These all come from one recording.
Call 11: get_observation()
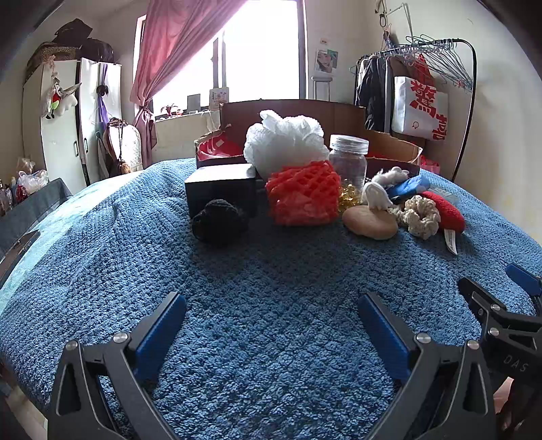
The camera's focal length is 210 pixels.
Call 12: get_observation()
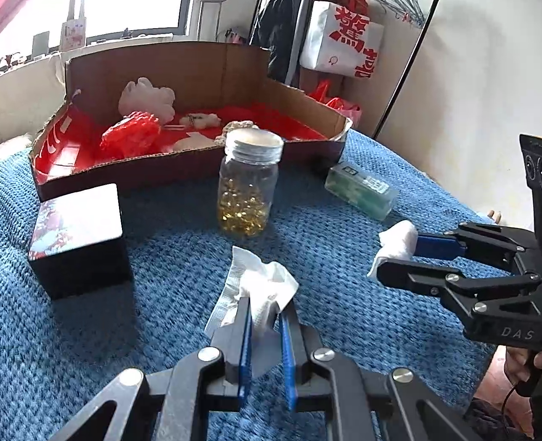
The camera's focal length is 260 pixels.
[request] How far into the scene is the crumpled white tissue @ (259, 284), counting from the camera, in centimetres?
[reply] About 11.6 centimeters
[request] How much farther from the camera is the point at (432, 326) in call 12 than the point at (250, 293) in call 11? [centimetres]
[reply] 4.4 centimeters
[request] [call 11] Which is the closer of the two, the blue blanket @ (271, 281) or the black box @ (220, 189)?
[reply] The blue blanket
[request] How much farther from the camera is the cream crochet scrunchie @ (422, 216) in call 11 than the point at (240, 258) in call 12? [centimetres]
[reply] 2.6 centimeters
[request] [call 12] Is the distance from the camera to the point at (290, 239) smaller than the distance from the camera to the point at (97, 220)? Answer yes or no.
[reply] No
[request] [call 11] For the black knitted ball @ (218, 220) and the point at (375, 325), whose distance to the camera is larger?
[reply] The black knitted ball @ (218, 220)
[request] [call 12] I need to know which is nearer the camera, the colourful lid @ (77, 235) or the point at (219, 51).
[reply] The colourful lid @ (77, 235)
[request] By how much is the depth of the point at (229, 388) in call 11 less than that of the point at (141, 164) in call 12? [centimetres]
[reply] 13.7 centimeters
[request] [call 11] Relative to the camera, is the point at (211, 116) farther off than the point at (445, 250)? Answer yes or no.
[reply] Yes
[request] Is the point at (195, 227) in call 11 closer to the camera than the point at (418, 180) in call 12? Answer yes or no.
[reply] Yes
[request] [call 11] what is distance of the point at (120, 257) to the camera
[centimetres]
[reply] About 13.6 centimeters
